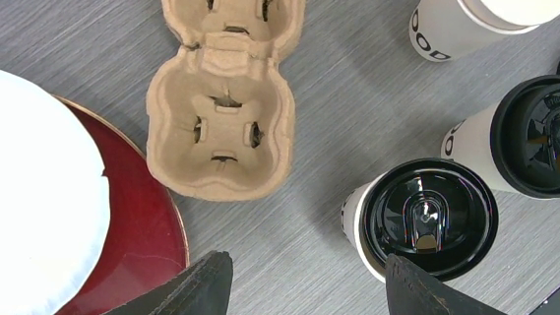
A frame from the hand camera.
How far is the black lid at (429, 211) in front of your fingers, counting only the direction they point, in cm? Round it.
9 centimetres
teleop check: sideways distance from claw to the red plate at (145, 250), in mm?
left: 149 millimetres
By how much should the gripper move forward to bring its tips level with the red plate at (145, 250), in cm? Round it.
11 centimetres
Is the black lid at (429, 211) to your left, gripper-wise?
no
